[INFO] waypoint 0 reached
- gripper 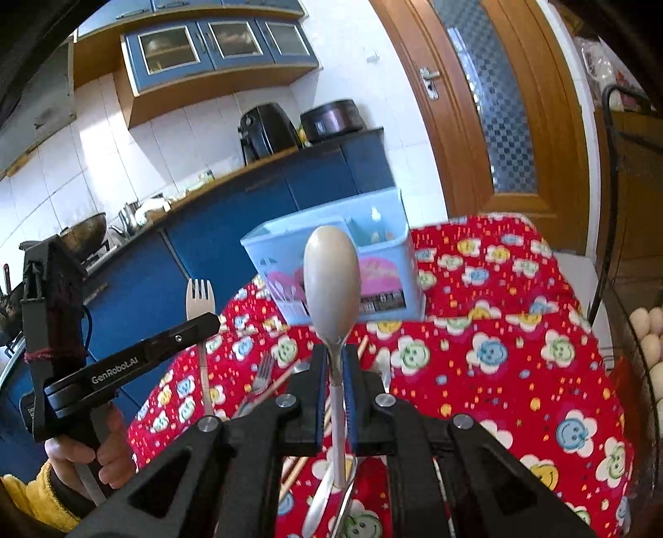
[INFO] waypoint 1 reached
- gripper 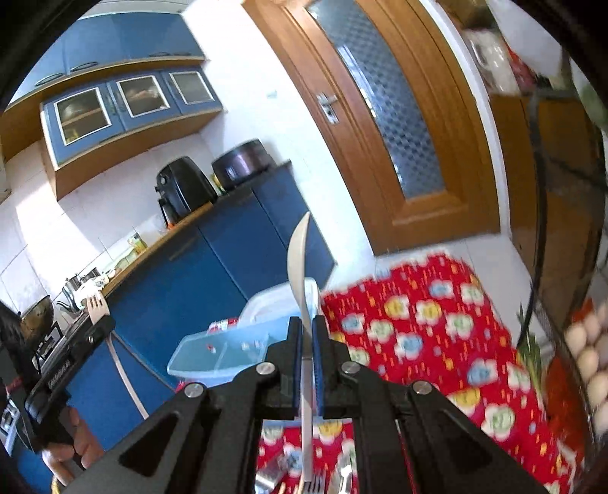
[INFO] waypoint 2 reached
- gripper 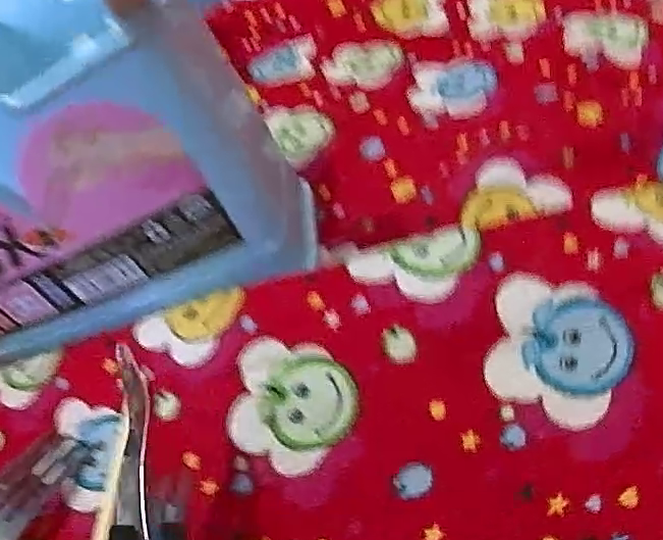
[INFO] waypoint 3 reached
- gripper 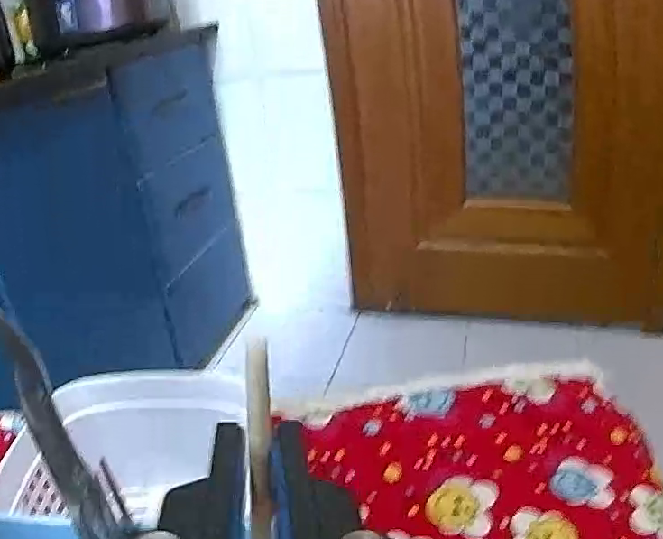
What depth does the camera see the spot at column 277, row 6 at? Depth: 46.1 inches.
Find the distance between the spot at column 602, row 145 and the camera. Somewhere near 43.9 inches.
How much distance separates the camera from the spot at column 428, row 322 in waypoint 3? 56.5 inches from the camera.
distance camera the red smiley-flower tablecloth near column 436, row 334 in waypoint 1 Roughly 10.1 inches.
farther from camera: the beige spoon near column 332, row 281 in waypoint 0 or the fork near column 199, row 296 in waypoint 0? The fork is the more distant one.
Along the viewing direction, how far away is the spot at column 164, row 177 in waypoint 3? Around 43.8 inches.
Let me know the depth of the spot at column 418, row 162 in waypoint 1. The depth is 40.9 inches.
